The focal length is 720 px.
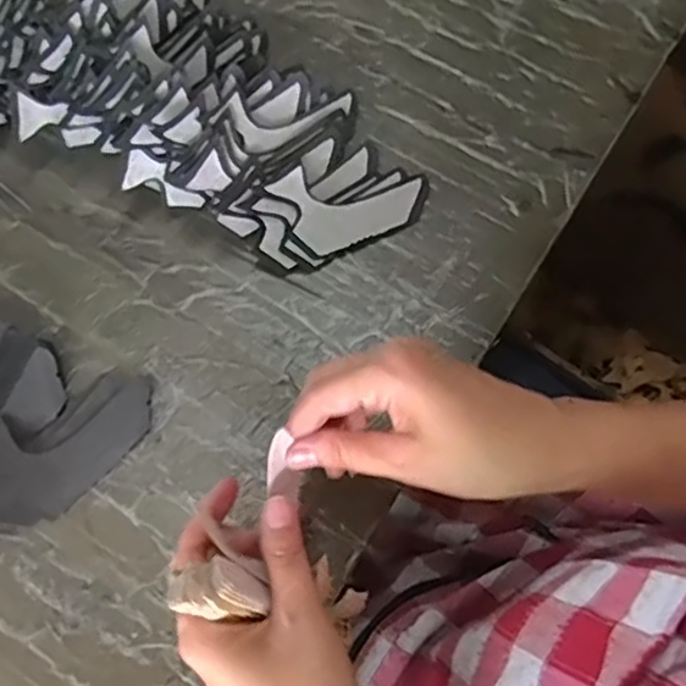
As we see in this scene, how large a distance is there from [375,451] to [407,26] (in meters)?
0.340

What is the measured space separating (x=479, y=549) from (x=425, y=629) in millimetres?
79

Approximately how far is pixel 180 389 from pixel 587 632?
253 millimetres

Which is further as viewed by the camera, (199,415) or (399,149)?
(399,149)

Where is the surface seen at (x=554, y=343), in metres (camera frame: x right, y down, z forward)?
(0.289, 0.001, 1.022)

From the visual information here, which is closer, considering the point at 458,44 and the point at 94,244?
the point at 94,244

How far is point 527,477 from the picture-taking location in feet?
1.053

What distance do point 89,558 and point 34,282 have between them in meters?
0.177

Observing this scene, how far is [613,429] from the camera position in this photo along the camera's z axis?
0.331 m

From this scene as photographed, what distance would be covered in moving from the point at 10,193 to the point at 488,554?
1.277ft

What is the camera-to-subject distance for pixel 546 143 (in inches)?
19.94

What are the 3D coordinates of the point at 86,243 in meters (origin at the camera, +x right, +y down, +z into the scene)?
(-0.167, -0.065, 0.458)

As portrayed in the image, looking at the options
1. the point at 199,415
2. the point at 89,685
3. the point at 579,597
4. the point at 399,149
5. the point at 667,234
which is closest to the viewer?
the point at 579,597

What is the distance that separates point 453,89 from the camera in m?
0.514

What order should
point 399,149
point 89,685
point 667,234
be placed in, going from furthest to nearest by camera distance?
1. point 667,234
2. point 399,149
3. point 89,685

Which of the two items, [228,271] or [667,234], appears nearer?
[228,271]

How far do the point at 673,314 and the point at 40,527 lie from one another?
2.621ft

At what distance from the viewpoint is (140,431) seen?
41.9 centimetres

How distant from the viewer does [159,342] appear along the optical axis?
1.437 feet

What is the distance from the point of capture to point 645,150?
763 mm

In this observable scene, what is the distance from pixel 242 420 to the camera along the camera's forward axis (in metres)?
0.427

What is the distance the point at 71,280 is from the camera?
448mm

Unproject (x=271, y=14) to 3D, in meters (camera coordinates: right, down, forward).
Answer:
(-0.053, -0.239, 0.526)
